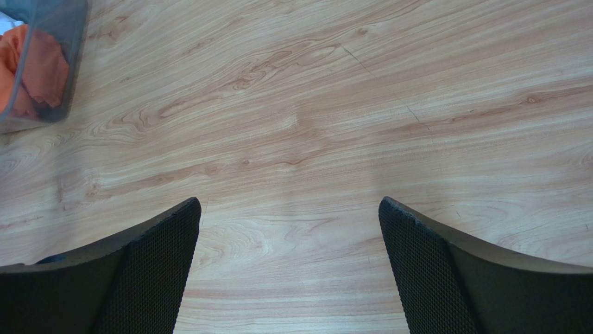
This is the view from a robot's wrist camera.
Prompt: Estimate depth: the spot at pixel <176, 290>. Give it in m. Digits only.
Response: 0.117

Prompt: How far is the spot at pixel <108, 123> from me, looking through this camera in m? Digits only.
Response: 0.464

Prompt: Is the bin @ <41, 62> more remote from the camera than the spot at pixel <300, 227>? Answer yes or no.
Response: Yes.

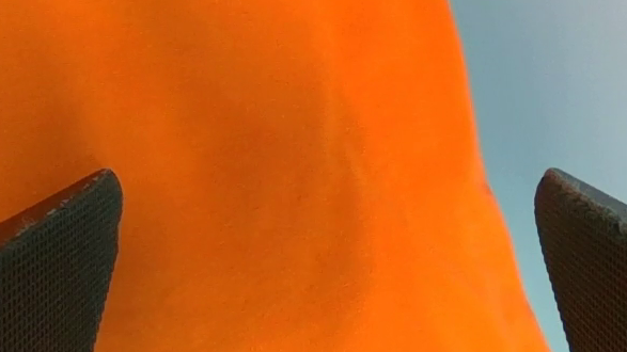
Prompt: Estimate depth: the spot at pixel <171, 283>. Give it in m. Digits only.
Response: 0.183

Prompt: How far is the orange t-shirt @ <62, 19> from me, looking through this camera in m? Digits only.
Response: 0.174

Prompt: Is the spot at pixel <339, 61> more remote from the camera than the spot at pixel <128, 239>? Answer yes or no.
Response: Yes.

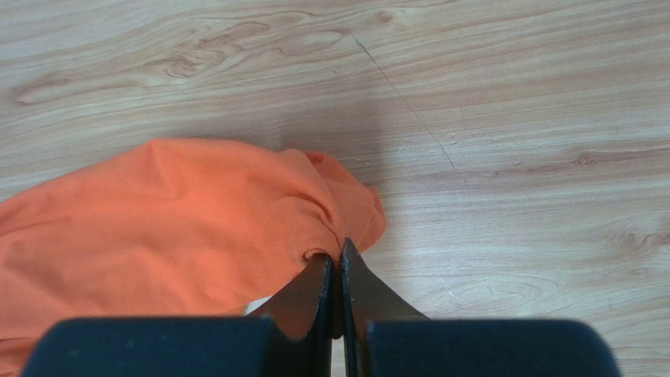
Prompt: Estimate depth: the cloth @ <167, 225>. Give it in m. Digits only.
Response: 0.267

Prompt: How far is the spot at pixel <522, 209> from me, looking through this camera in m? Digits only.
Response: 0.253

